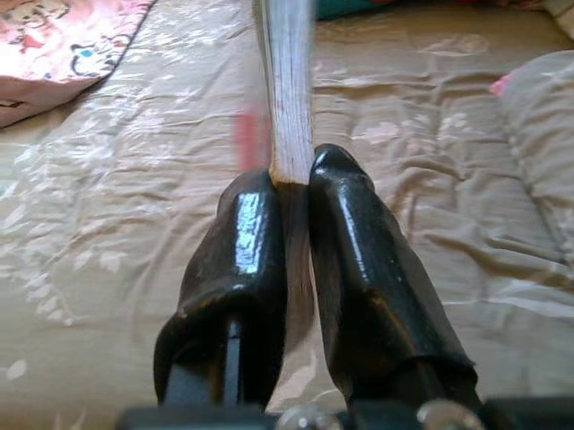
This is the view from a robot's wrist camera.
Given the point at 193,124 and the point at 37,207, the farther one from the lens is the point at 193,124.
Given the point at 413,82 and the point at 24,202, the farther one from the lens is the point at 413,82.
Given the point at 134,153 and the point at 193,13, the farther one from the lens is the point at 193,13.
Along the camera's viewing axis, the point at 457,312 is 383 millimetres out.
The segment joining the point at 193,13 and the point at 134,153 has a length of 541 millimetres.
The real-world distance between the point at 457,312 and the point at 193,124 is approximately 518 millimetres.
